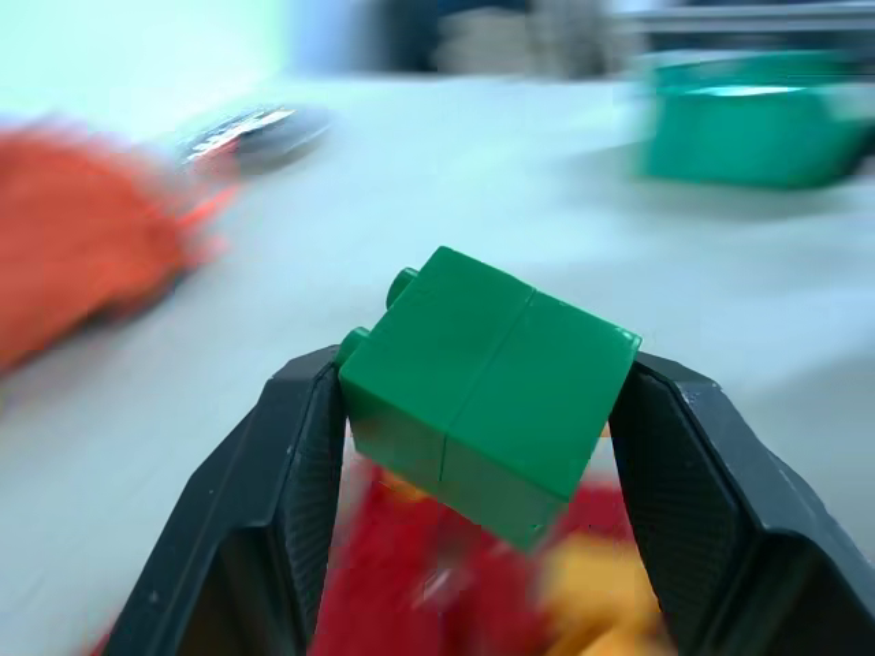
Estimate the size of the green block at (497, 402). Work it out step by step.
True size ≈ 4.5 cm
Opposite edges: (352, 333), (592, 448)
Size in the image = √((592 − 352)² + (448 − 333)²) = 266 px
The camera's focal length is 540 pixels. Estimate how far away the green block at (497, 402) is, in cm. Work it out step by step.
Depth = focal length × true size ÷ size in the image = 540 × 4.5 ÷ 266 = 9.1 cm
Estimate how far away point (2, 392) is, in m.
0.31
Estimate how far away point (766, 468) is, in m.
0.06
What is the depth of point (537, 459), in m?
0.08
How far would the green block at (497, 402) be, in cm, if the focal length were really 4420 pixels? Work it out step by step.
Depth = focal length × true size ÷ size in the image = 4420 × 4.5 ÷ 266 = 74.8 cm
